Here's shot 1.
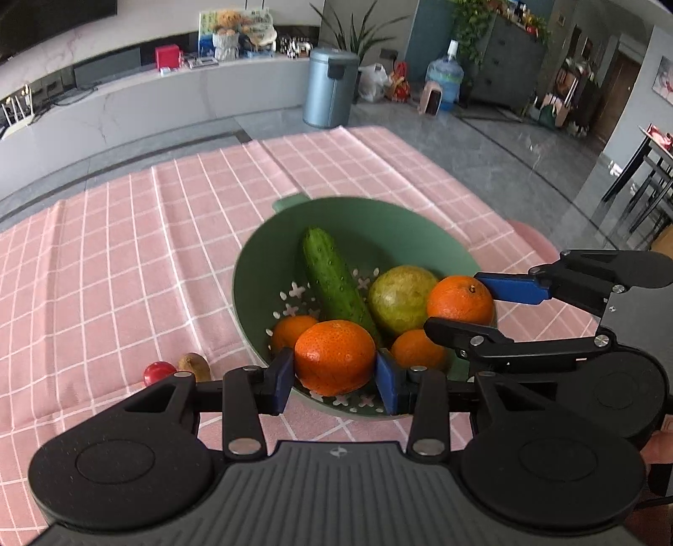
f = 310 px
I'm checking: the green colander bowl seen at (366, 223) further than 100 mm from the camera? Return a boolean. true
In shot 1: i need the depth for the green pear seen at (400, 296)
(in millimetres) 239
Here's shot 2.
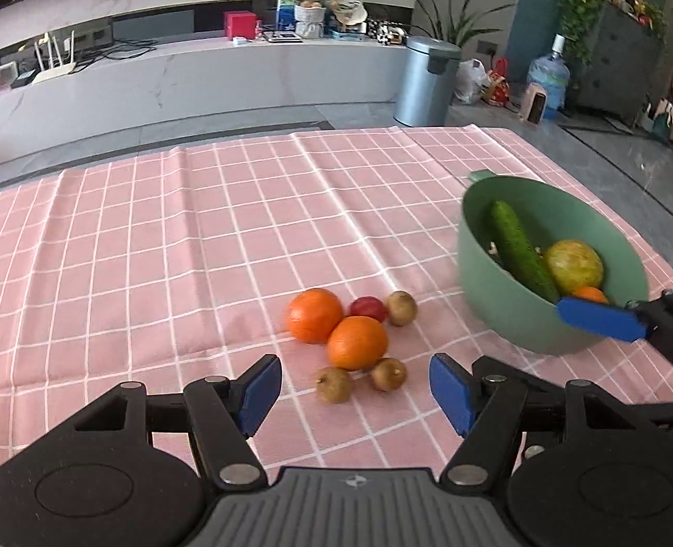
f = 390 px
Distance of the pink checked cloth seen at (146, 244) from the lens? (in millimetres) 349
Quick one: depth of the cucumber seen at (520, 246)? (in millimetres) 325
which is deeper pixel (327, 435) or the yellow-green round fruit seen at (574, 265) yellow-green round fruit seen at (574, 265)
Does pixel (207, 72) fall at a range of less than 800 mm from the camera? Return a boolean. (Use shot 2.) false
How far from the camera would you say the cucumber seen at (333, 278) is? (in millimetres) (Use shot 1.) 245
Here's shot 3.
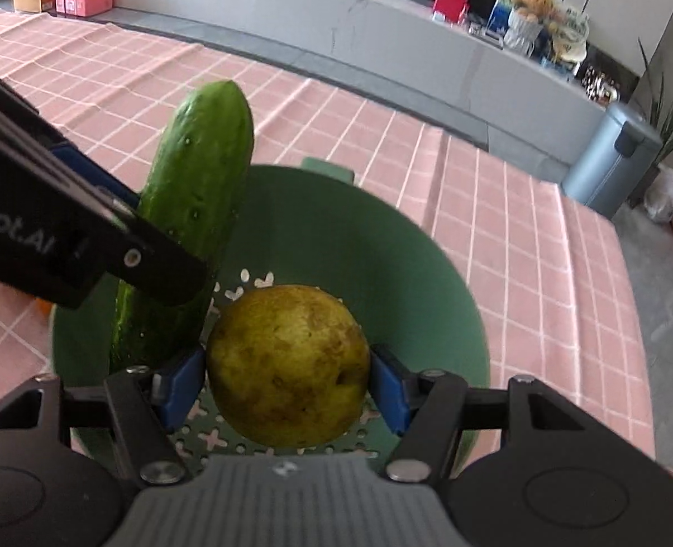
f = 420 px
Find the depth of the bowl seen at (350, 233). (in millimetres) 251
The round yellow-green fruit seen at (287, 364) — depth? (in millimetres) 119
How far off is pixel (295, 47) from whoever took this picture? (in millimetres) 1524
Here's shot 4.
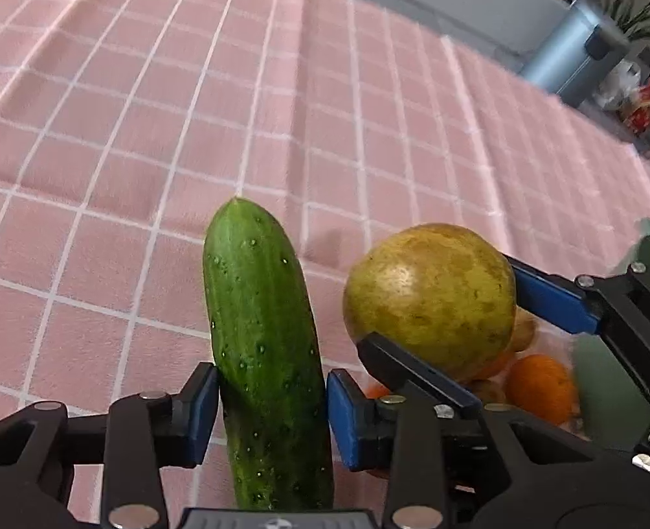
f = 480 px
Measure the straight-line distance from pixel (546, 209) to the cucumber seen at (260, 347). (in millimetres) 345
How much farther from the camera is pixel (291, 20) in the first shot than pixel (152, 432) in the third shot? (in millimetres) 1254
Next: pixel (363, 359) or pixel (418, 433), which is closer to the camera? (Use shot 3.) pixel (418, 433)
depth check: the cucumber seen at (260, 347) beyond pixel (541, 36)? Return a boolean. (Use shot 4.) false
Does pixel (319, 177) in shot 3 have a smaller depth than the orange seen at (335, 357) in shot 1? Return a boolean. false
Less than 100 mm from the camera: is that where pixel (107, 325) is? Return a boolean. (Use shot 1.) false
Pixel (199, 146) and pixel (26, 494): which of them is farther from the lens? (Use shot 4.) pixel (199, 146)
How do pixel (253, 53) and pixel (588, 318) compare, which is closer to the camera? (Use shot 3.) pixel (588, 318)
